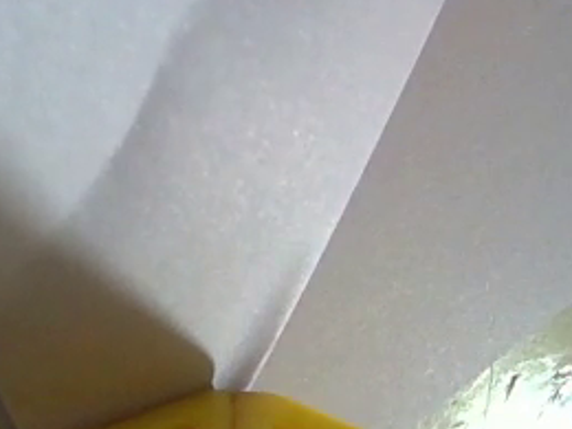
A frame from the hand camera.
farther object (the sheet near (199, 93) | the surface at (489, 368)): The surface at (489, 368).
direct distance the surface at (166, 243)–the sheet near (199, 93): 1.5 cm.
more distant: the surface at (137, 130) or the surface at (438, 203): The surface at (438, 203).
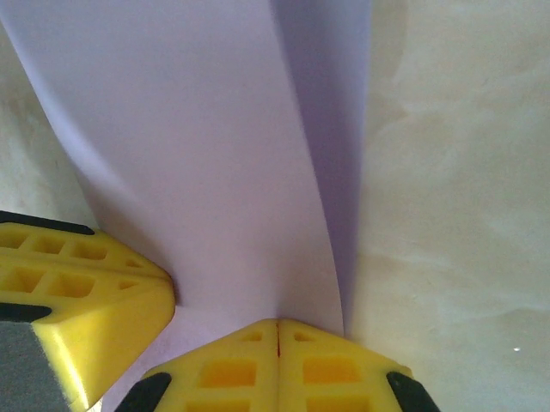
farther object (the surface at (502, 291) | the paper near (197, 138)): The paper near (197, 138).
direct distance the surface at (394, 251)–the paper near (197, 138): 5.7 cm.
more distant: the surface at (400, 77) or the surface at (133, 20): The surface at (133, 20).
